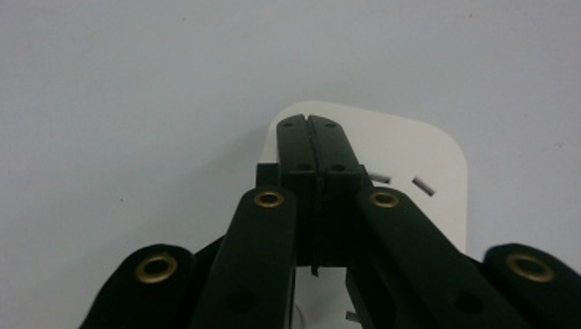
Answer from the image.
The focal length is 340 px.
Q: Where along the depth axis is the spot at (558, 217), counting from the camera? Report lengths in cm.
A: 14.0 cm
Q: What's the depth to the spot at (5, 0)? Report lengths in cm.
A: 18.3 cm
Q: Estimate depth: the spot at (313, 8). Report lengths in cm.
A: 18.3 cm
